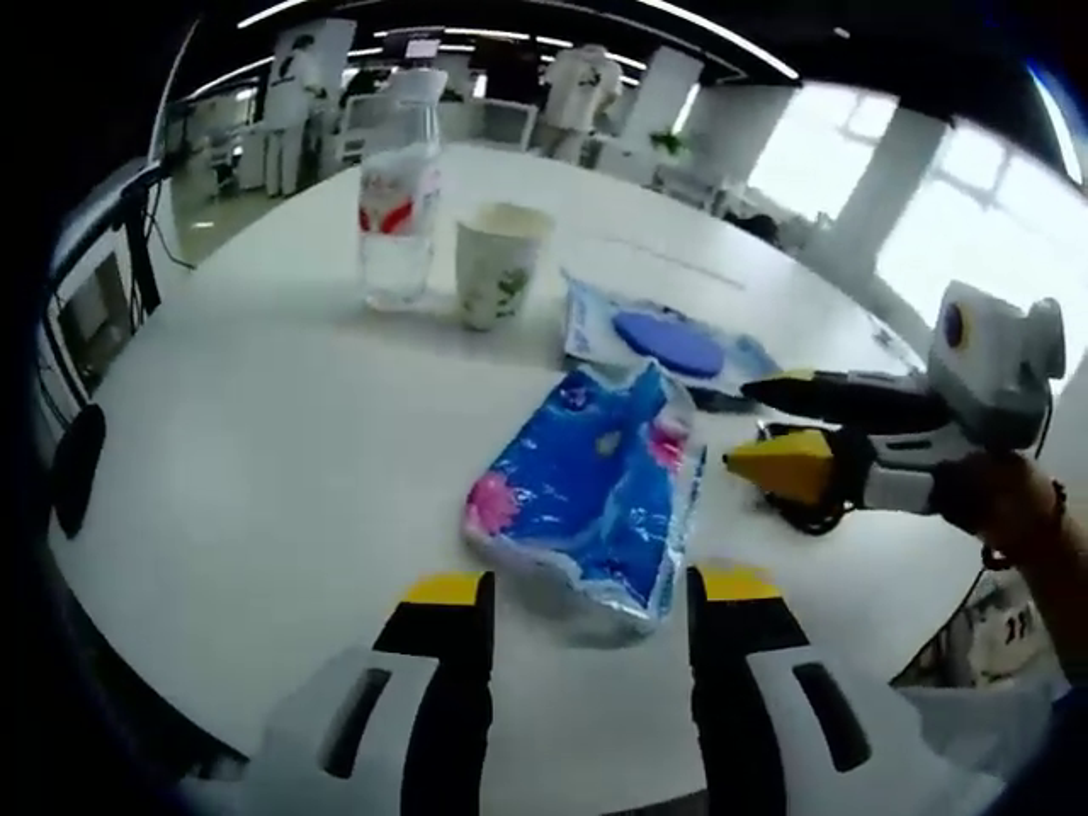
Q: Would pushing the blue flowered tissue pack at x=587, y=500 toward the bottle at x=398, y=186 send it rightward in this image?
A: no
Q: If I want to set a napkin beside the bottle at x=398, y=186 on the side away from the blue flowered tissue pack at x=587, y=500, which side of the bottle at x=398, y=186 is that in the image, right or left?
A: left
